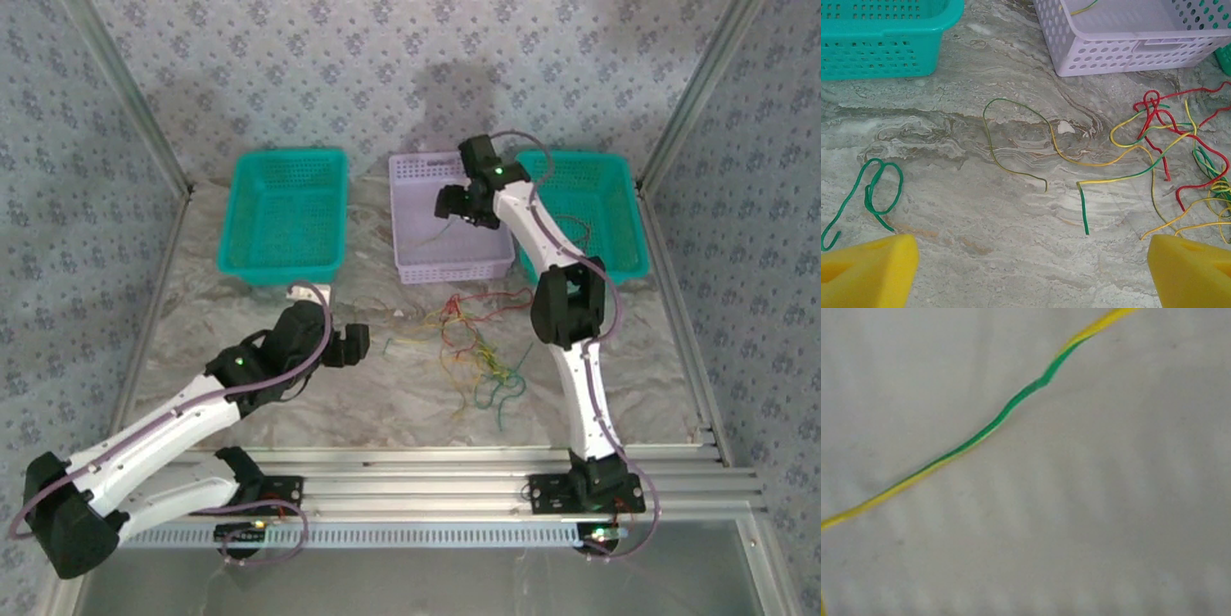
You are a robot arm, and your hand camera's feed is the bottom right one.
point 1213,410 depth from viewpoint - 7 inches
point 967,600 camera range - 8 inches
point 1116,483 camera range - 8 inches
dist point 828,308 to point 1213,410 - 6 inches
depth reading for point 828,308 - 9 inches
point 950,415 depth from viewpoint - 8 inches
